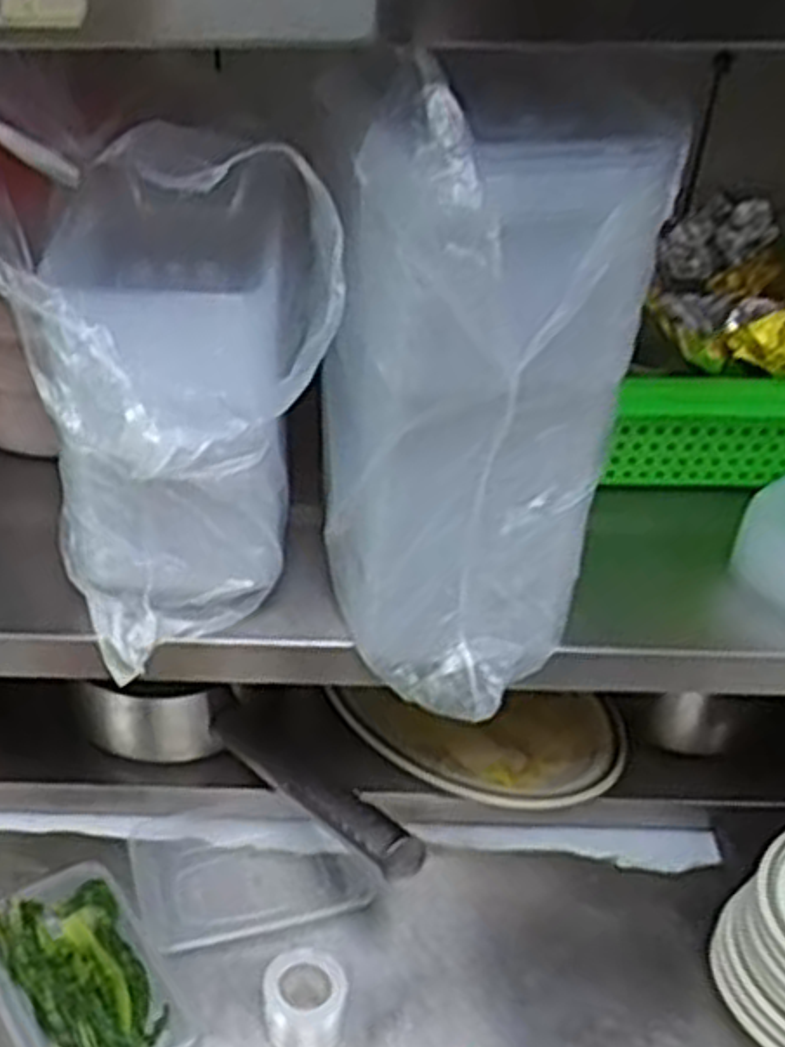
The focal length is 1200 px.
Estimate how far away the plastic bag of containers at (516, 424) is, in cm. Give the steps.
Edge pixels: (487, 57), (487, 721)
True span ~ 30.0 cm
Span in pixels = 721 - 57 = 664 px
Distance from the camera = focal length * true span / span in pixels = 1200 * 30.0 / 664 = 54.2 cm
